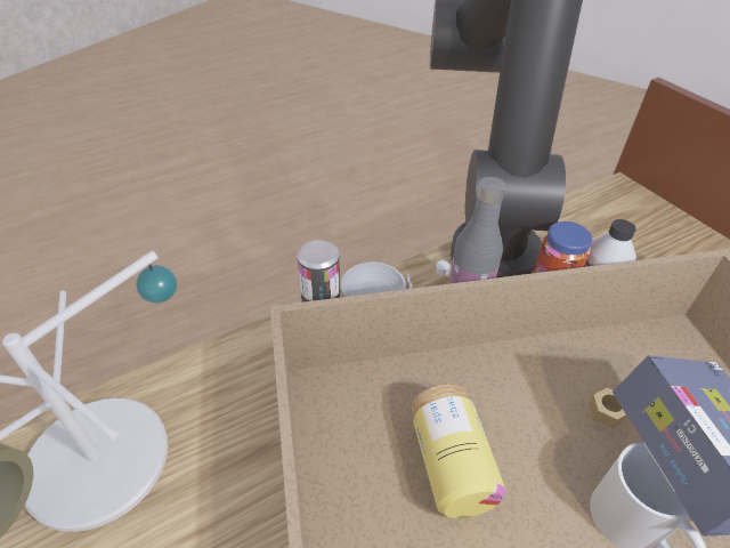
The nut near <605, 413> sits 0.641 m from the camera.
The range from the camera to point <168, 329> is 1.771 m.
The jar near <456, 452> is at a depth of 0.548 m.
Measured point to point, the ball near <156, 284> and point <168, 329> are 1.362 m apart.
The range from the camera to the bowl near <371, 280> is 0.821 m.
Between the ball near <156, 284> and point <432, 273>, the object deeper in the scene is point <432, 273>.
